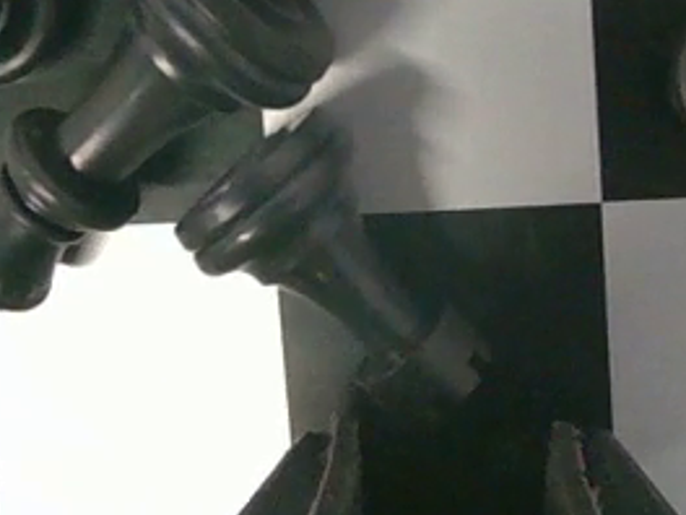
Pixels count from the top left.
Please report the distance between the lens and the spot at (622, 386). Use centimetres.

Around 9.7 centimetres.

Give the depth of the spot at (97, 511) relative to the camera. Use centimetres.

It's about 10.9 centimetres away.

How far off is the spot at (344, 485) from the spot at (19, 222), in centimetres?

It comes to 3.6 centimetres.

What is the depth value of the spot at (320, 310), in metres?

Looks like 0.101 metres.

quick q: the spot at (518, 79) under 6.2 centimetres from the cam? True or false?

False

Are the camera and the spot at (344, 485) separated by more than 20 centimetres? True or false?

False

